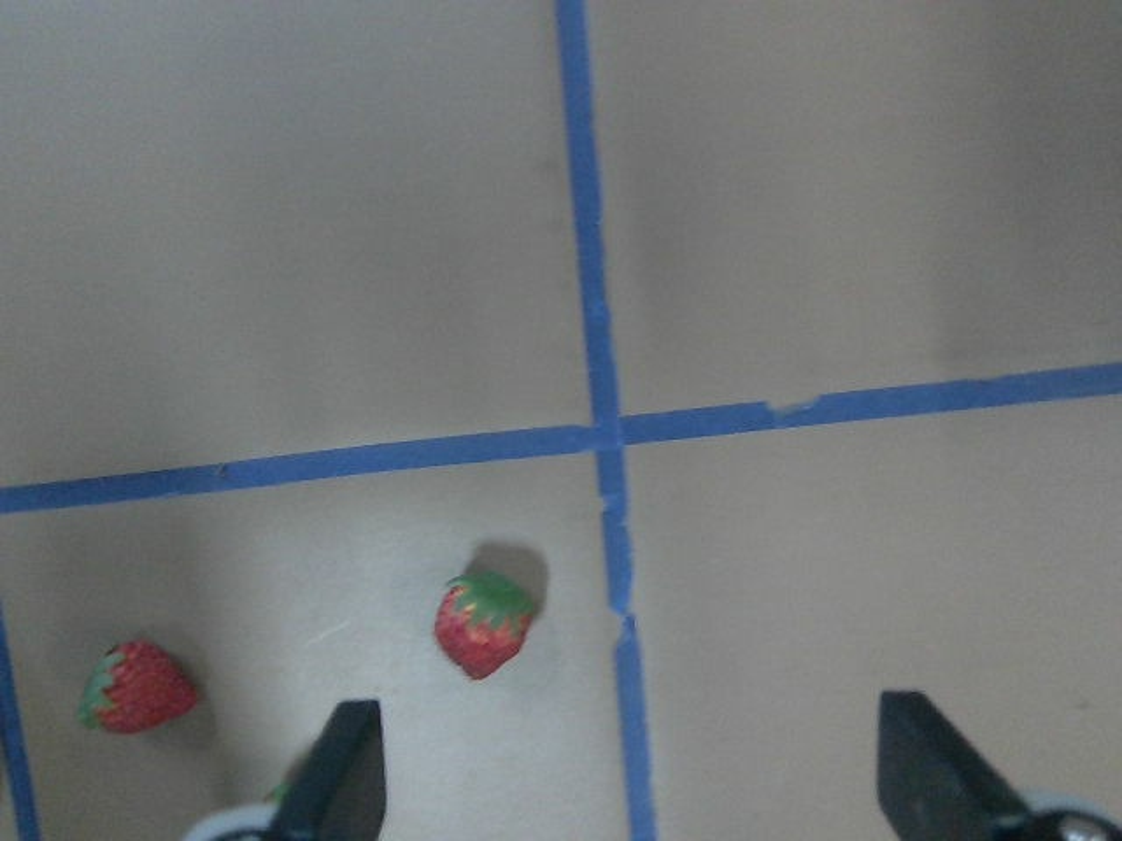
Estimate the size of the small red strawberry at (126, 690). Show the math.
Actual size ≈ 3.0 cm
Edges: (99, 663), (161, 725)
Size in pixels = √((161 - 99)² + (725 - 663)²) = 88 px
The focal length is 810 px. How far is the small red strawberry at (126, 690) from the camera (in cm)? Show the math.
Distance from the camera = focal length × actual size / size in pixels = 810 × 3.0 / 88 = 27.6 cm
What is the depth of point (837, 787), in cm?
28.1
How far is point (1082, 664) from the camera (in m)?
0.271
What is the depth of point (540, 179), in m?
0.273
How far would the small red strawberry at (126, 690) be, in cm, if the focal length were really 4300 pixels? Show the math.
Distance from the camera = focal length × actual size / size in pixels = 4300 × 3.0 / 88 = 146.6 cm
